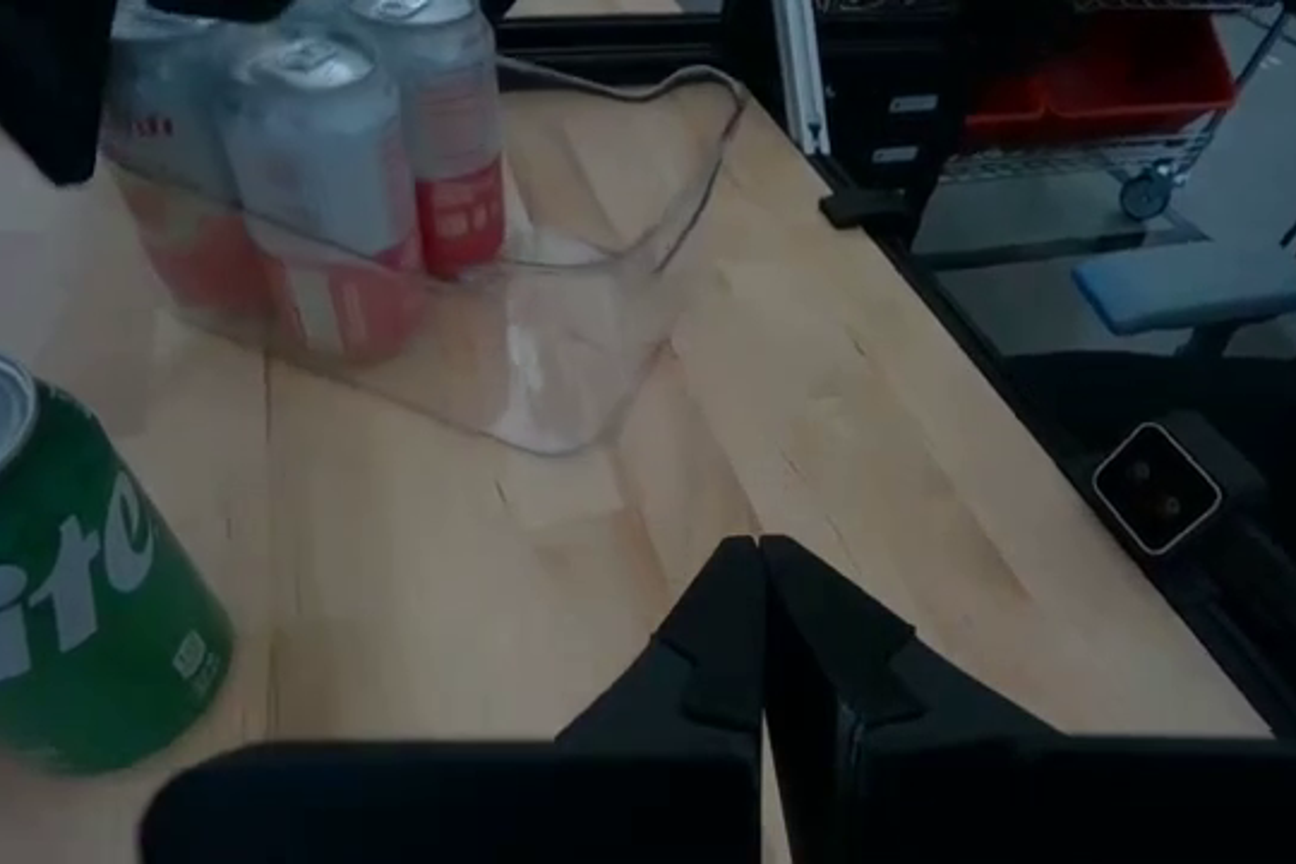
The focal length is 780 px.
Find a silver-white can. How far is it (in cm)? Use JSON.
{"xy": [310, 104], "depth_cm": 26.4}
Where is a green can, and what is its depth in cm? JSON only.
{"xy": [63, 620], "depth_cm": 17.8}
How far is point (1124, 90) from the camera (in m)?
2.025
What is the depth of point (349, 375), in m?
0.346
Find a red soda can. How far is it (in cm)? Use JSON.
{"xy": [159, 142], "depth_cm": 27.3}
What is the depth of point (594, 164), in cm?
48.3
